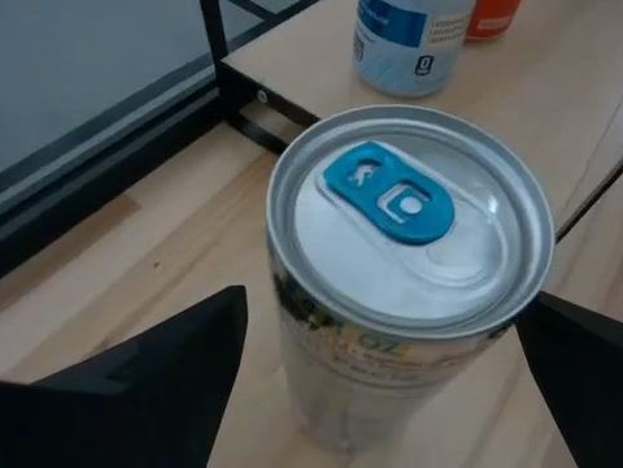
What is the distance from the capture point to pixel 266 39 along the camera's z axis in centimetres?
25.5

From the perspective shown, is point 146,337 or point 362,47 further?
point 362,47

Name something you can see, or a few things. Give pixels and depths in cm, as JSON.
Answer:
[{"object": "pale shelf", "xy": [574, 65], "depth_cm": 25.2}]

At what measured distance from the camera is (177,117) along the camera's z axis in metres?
0.252

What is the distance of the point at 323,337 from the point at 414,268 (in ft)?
0.067

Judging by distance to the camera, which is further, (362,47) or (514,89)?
(514,89)

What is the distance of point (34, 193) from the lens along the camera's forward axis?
0.723ft

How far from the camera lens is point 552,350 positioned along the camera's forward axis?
0.087 meters

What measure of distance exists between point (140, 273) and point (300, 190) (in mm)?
162

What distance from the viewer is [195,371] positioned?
79 millimetres

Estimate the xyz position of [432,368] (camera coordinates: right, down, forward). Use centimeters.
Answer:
(2.2, 2.4, 7.3)

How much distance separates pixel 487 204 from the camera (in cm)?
7.7

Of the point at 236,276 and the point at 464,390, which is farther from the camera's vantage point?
the point at 236,276

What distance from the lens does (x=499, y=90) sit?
0.769 feet

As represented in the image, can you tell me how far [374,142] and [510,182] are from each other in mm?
28

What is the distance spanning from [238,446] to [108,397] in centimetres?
13.3

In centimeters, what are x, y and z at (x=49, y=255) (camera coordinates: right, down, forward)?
(-12.9, 1.1, 22.1)

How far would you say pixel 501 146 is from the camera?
8.2cm
